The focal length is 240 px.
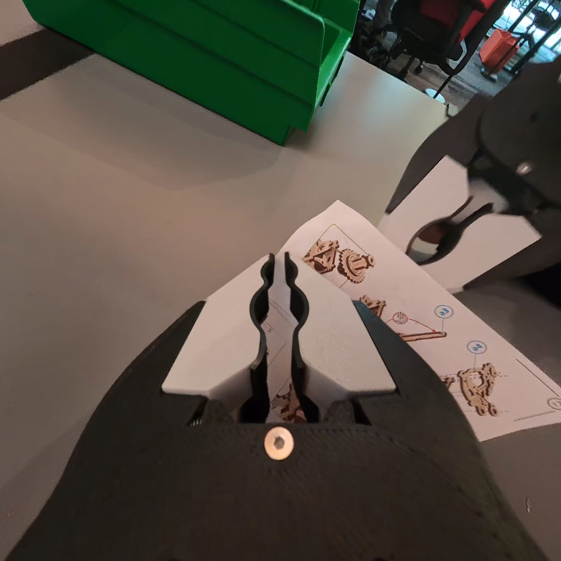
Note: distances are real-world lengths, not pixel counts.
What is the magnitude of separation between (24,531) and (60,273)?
0.402ft

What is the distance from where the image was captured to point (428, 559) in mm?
36

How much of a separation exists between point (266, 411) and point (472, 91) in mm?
3962

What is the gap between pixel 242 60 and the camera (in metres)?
0.193

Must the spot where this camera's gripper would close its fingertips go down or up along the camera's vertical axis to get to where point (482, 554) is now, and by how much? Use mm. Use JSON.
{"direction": "down", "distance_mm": 58}

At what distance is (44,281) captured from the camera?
14.0cm

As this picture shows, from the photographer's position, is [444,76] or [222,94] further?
[444,76]

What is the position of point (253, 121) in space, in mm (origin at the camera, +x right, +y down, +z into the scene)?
(-27, -160, 238)

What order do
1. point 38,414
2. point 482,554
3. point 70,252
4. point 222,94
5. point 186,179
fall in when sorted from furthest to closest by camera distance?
point 222,94
point 186,179
point 70,252
point 38,414
point 482,554

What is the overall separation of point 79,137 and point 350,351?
0.255 m

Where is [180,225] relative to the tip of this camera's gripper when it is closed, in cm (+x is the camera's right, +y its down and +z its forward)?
(-7.7, -2.7, 2.9)

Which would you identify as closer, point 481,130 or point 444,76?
point 481,130

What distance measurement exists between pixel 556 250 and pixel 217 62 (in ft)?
0.883

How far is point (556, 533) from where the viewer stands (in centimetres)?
16.2

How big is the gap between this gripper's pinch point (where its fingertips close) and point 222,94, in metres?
0.186

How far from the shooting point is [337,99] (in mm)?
327

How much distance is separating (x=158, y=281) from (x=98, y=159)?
0.116 m

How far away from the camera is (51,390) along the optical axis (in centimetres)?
12.2

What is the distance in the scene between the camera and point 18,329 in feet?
0.420

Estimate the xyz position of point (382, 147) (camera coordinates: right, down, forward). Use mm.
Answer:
(132, -174, 307)

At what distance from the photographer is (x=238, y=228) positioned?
194mm

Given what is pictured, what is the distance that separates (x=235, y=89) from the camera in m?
0.216

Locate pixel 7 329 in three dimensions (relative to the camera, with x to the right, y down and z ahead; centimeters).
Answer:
(-14.7, 2.6, 12.7)

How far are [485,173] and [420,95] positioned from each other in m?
0.410

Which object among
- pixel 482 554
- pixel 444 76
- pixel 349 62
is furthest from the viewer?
pixel 444 76

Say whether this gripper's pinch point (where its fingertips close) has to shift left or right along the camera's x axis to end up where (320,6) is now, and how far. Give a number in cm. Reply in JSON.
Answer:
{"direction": "right", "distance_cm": 4.9}

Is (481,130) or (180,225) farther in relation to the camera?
(180,225)
